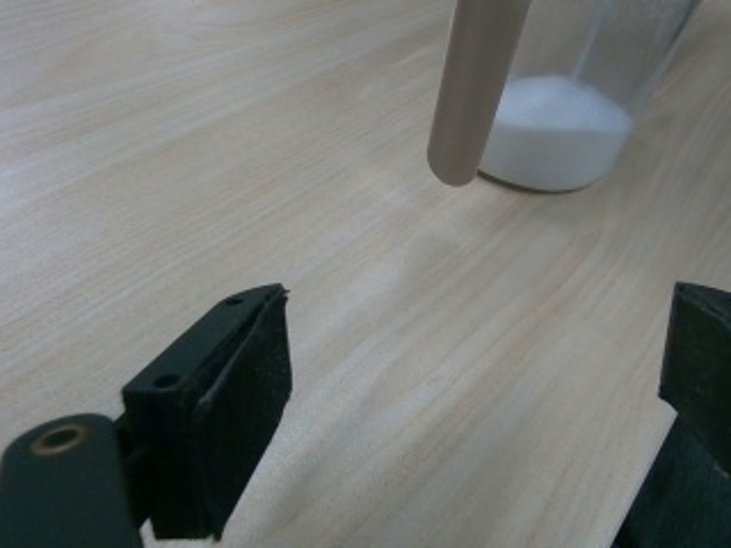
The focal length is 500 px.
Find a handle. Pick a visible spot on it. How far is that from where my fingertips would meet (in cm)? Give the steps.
Where the fingertips would meet: pixel (481, 307), depth ≈ 11.4 cm
Handle: pixel (469, 81), depth ≈ 13.0 cm
Ahead = object depth - fingertip depth = 13.0 - 11.4 = 1.6 cm
Right of the fingertips ≈ -0.2 cm
Down from the fingertips ≈ -5.8 cm
Total distance = √(ahead² + right² + down²) = √(1.6² + (-0.2)² + (-5.8)²) = 6.0 cm
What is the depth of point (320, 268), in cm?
15.6
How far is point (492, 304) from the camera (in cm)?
15.7
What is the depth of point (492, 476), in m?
0.124
